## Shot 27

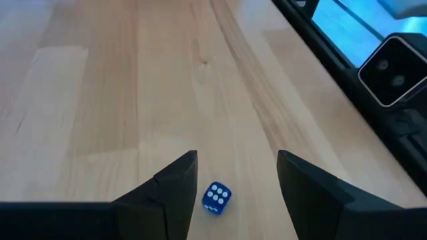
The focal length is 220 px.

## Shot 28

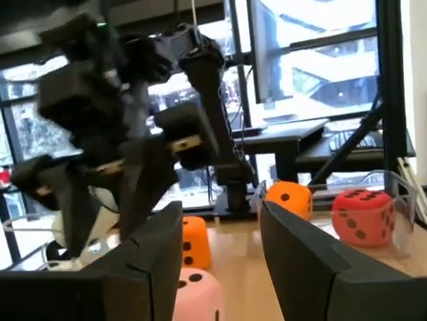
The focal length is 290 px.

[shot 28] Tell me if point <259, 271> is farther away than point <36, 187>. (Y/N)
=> Y
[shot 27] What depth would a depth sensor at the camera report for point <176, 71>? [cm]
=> 21.3
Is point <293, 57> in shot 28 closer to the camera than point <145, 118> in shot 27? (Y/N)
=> N
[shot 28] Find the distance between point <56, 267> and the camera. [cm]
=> 53.7
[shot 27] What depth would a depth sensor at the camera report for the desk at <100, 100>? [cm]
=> 18.1
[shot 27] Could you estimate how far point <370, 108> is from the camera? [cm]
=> 18.8
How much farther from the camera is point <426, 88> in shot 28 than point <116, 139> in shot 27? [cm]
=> 250.3
